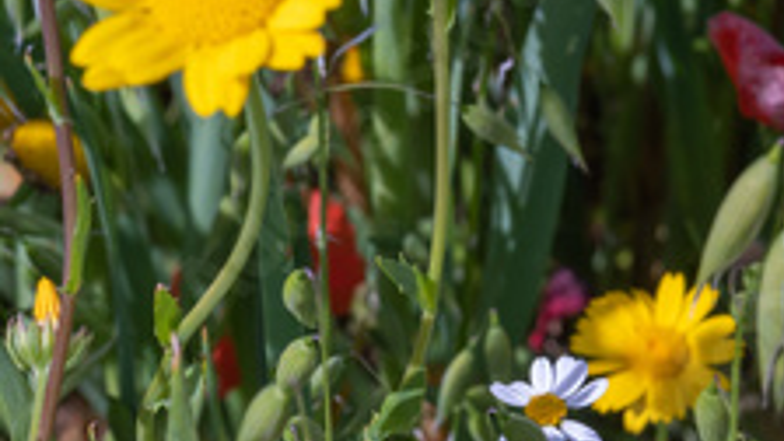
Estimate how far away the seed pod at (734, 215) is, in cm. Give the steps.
Endpoints: (778, 145), (703, 284)
Physical span ≈ 2.3 cm
Span in pixels = √((778 − 703)² + (284 − 145)²) = 158 px
Focal length ≈ 4400 px
Distance = focal length × physical span / span in pixels = 4400 × 2.3 / 158 = 64.1 cm
